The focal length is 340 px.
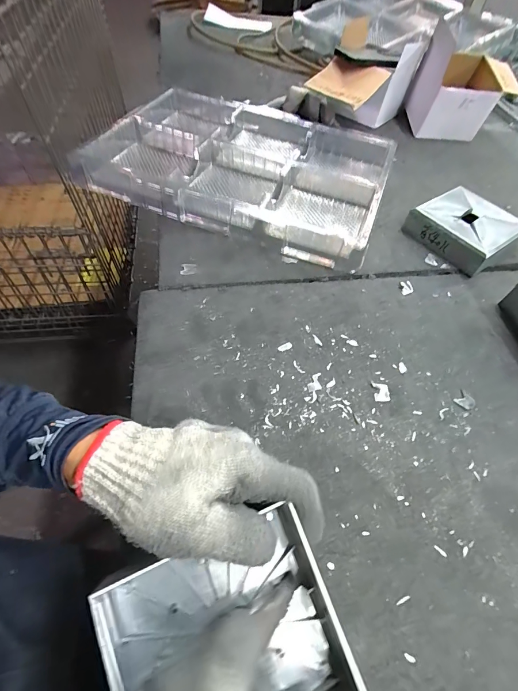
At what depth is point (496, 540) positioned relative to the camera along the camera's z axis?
294 millimetres

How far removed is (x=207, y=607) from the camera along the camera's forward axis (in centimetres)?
23.1

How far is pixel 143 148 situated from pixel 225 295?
0.375 m

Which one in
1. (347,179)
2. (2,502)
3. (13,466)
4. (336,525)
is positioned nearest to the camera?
(13,466)

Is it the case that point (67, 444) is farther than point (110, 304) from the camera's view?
No

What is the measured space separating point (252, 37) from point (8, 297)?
3.444ft

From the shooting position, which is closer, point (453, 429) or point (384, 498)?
point (384, 498)

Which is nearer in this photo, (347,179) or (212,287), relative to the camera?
(212,287)

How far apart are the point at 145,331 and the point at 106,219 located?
983mm

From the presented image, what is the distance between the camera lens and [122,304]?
45.17 inches

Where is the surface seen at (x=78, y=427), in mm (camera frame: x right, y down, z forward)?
(-127, 58, 237)

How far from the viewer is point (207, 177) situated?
0.569m

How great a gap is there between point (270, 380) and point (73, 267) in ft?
2.776

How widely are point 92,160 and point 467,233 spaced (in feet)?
1.859

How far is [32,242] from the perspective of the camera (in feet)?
2.888

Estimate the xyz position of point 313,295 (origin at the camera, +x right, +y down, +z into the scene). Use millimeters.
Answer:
(73, -67, 447)

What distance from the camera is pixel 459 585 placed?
0.272m

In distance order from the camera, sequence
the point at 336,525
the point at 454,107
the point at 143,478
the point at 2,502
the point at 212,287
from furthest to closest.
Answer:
1. the point at 2,502
2. the point at 454,107
3. the point at 212,287
4. the point at 336,525
5. the point at 143,478

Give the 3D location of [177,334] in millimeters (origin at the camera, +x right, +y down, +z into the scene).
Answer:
(-96, -13, 395)

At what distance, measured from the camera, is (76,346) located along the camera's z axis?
45.35 inches

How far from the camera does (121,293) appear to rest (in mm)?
1141

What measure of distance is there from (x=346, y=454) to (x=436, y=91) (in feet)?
2.370

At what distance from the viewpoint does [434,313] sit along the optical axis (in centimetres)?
44.3
